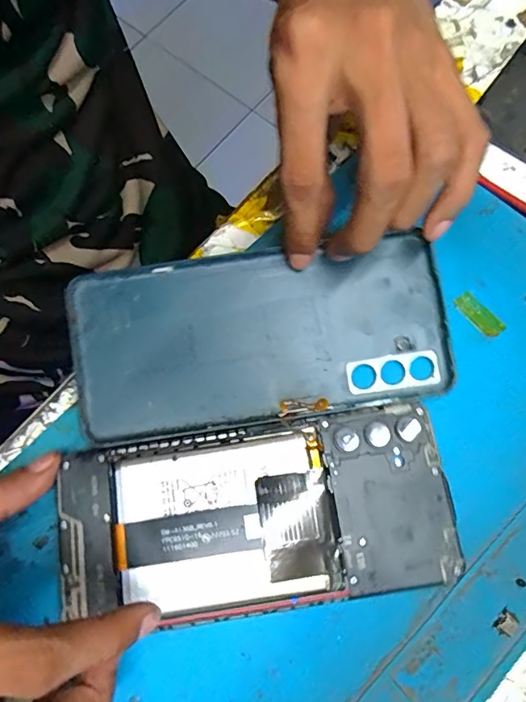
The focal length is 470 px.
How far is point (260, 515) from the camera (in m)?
0.190
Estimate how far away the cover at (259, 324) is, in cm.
20.9
